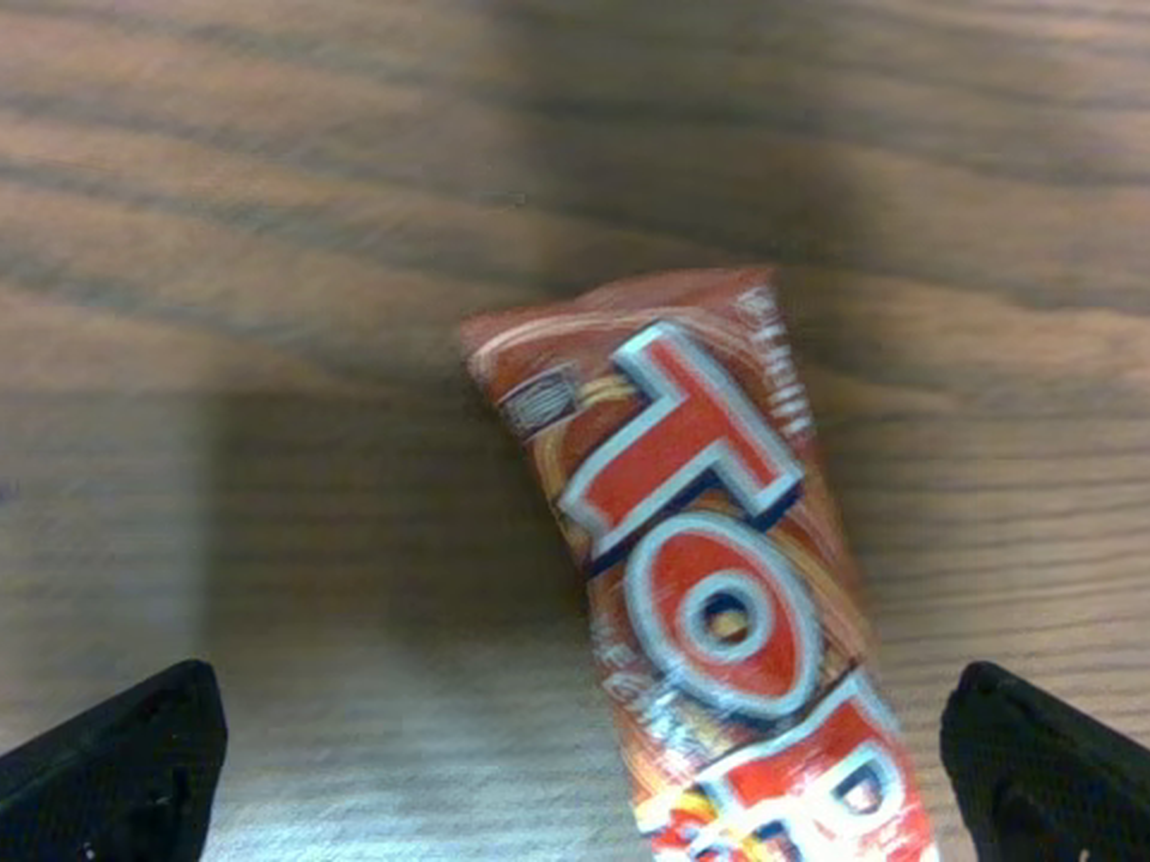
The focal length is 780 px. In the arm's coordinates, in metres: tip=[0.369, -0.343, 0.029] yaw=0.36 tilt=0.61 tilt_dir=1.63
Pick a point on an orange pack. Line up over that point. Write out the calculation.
Orange pack: at (636, 379)
Where the gripper would land: (532, 659)
Offset right in the picture ≈ 0.011 m
Offset up in the picture ≈ 0.044 m
Picture right, in the arm's axes = (cos(yaw), sin(yaw)) = (cos(0.36), sin(0.36)) = (0.936, 0.352)
Picture up, in the arm's axes = (-sin(yaw), cos(yaw)) = (-0.352, 0.936)
Move = offset right × picture right + offset up × picture up = 0.011 × (0.936, 0.352) + 0.044 × (-0.352, 0.936) = (-0.005, 0.045) m
Target = tip + move = (0.369, -0.343) + (-0.005, 0.045) = (0.364, -0.298) m
Distance to move = √((-0.005)² + 0.045²) = 0.045 m
Lined up already (within 0.02 m)? 0.045 ≥ 0.02, so no
